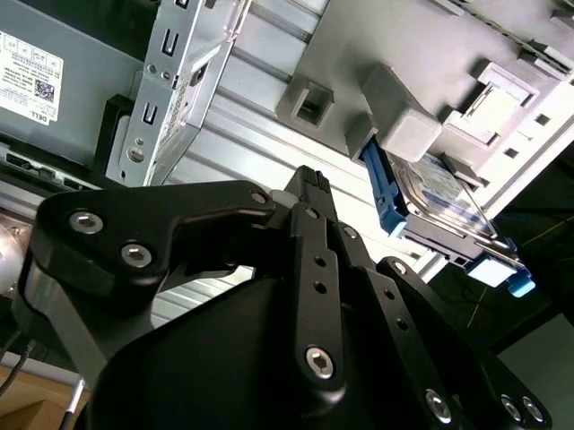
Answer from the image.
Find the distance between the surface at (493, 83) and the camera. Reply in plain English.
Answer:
In camera coordinates, the surface at (493, 83) has a depth of 31.2 cm.
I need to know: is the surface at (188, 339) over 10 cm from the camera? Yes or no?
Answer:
No.
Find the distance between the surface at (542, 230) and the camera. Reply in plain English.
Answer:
From the viewpoint of this photo, the surface at (542, 230) is 139.1 cm away.
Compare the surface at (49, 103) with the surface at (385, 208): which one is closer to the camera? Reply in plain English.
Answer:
Comparing the surface at (49, 103) with the surface at (385, 208), the nearer to the camera is the surface at (49, 103).
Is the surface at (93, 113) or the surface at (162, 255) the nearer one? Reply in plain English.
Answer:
Between the surface at (162, 255) and the surface at (93, 113), the nearer to the camera turns out to be the surface at (162, 255).
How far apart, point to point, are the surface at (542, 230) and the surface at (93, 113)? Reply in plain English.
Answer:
The surface at (542, 230) and the surface at (93, 113) are 164.3 cm apart.
